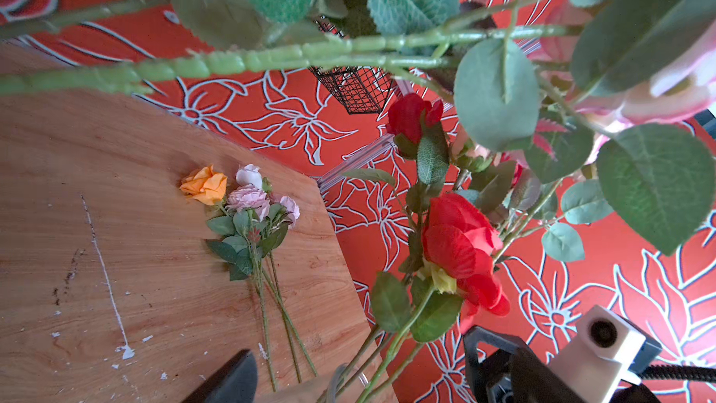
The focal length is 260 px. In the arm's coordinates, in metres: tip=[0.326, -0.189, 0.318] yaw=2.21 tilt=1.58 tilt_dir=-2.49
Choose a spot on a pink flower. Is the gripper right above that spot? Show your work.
Pink flower: at (248, 197)
Where the gripper would land: below the picture
Gap right in the picture ≈ -0.048 m
Gap up in the picture ≈ 0.372 m
Picture right, in the arm's axes = (cos(yaw), sin(yaw)) = (cos(2.21), sin(2.21)) = (-0.597, 0.803)
Picture up, in the arm's axes = (-sin(yaw), cos(yaw)) = (-0.803, -0.597)
Move = gap right * picture right + gap up * picture up = -0.048 * (-0.597, 0.803) + 0.372 * (-0.803, -0.597) = (-0.270, -0.261) m
Goal = tip + move = (0.326, -0.189) + (-0.270, -0.261) = (0.056, -0.450) m
Distance to move = sqrt((-0.270)^2 + (-0.261)^2) = 0.376 m
Lined up (within 0.02 m)? 0.376 >= 0.02, so no
